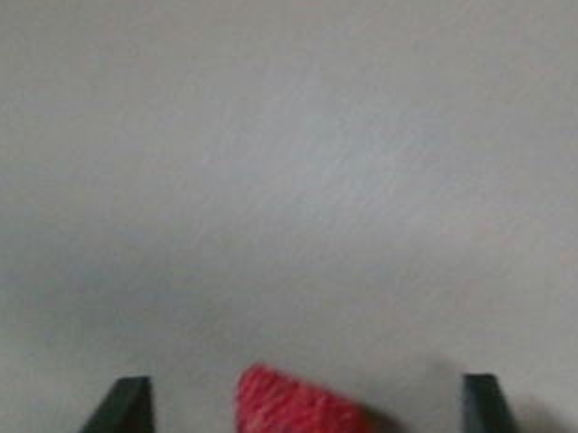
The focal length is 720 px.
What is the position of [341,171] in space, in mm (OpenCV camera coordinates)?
(14, -12, 194)

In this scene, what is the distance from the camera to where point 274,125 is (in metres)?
0.205

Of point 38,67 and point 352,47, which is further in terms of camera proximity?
point 38,67

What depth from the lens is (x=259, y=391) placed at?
17.6 centimetres

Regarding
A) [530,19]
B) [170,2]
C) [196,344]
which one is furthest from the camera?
[170,2]

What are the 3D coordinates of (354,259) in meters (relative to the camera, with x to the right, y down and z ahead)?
(0.017, 0.011, 0.188)

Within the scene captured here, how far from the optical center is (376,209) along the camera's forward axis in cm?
18.8

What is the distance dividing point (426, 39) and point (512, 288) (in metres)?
0.071

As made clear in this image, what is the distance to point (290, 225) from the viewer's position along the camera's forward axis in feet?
0.648

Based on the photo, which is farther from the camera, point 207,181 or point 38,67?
point 38,67

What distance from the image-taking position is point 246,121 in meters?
0.209

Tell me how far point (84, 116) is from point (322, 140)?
82mm

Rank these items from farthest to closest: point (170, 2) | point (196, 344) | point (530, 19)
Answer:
point (170, 2) > point (196, 344) > point (530, 19)

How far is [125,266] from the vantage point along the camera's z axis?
0.708 ft

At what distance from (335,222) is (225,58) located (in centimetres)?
6.3

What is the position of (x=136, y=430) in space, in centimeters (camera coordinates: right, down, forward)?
(-3.0, 4.2, 15.1)

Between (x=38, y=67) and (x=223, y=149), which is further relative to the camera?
(x=38, y=67)

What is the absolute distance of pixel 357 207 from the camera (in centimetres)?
19.1

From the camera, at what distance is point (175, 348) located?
0.204m

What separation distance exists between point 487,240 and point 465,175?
0.058 ft

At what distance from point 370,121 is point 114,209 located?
8.3cm

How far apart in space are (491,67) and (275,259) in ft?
0.252

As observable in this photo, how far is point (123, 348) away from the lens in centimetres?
21.1
